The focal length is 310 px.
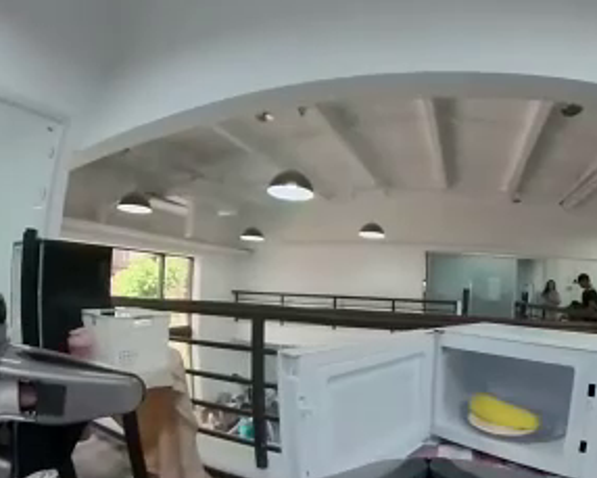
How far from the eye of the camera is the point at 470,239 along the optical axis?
490.4 centimetres

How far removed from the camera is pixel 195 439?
1533 mm

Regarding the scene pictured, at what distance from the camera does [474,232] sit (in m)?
4.895

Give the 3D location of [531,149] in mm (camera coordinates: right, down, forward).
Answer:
(3141, -1452, 3647)

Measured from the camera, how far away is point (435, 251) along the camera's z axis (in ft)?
16.877

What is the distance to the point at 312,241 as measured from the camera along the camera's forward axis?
614.9 centimetres

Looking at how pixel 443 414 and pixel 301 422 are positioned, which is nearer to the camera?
pixel 301 422

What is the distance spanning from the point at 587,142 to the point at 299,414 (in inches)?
195.37

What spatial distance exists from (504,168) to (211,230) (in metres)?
5.257

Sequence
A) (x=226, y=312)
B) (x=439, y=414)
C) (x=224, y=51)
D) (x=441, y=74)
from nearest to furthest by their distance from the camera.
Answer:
(x=439, y=414) < (x=441, y=74) < (x=226, y=312) < (x=224, y=51)

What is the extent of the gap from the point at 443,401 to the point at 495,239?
5156mm

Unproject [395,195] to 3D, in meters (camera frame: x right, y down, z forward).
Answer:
(1.713, -0.841, 5.662)

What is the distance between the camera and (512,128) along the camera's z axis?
3619 millimetres

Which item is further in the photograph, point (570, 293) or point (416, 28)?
point (570, 293)

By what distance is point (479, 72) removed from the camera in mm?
1262

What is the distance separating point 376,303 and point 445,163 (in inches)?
107.69

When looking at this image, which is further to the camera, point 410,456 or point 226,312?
point 226,312

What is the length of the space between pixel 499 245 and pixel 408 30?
14.539 feet

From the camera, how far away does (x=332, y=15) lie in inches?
67.25

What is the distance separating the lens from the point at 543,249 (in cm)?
425.9

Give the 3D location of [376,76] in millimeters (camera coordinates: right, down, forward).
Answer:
(331, -816, 1502)

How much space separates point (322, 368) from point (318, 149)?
5030 mm

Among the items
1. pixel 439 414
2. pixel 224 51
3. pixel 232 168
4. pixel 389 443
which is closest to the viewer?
pixel 389 443
